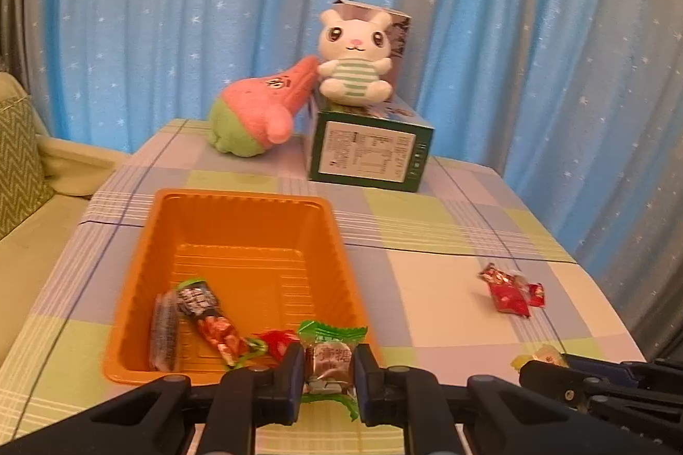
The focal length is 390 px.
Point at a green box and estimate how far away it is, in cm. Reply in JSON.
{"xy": [371, 146], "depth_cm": 62.6}
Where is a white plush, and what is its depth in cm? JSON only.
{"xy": [354, 47], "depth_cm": 56.8}
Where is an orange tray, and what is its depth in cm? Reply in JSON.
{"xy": [270, 255], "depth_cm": 47.4}
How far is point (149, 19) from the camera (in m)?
0.87
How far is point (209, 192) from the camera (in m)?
0.45
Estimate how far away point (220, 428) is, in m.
0.07
